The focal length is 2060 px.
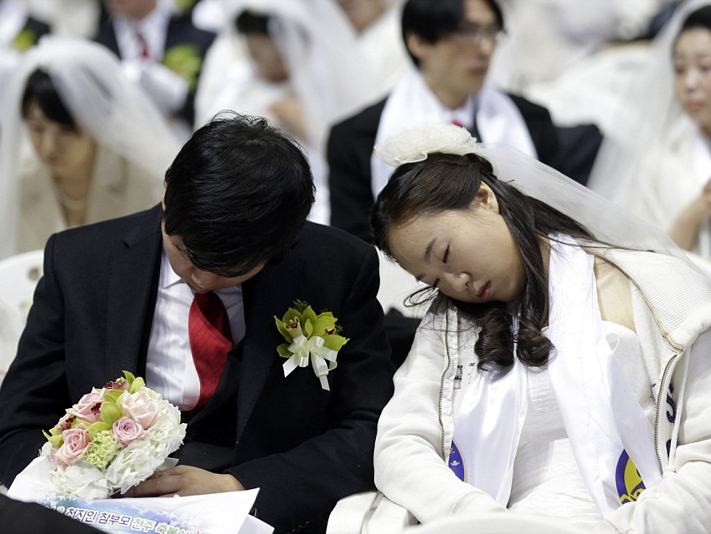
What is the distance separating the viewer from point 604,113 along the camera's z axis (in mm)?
10290

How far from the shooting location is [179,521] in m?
4.36

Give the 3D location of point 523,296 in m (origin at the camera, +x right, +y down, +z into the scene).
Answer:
(0.41, 0.07, 5.06)

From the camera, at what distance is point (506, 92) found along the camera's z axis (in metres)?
9.02

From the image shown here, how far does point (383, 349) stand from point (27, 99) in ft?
12.0

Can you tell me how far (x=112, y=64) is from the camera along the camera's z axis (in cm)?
909

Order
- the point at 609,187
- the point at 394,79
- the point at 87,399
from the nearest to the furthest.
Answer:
the point at 87,399 → the point at 609,187 → the point at 394,79

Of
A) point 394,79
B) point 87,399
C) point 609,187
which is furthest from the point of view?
point 394,79

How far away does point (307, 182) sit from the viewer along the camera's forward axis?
181 inches

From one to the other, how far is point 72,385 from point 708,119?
11.9ft

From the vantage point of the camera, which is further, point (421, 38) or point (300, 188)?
point (421, 38)

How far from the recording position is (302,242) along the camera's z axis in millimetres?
5220

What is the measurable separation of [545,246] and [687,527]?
1.01 meters

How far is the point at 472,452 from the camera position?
492 cm

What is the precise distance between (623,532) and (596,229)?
1099mm

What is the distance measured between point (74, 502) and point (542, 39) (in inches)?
339

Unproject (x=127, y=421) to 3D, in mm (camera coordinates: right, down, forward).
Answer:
(-475, 321, 4284)

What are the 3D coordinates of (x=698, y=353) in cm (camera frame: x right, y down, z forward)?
(77, 19, 461)

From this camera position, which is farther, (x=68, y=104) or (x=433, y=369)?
(x=68, y=104)

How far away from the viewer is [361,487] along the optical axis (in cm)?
500

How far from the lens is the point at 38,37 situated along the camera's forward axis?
13.8m

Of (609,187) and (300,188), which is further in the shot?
(609,187)

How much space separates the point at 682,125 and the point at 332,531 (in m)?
4.06
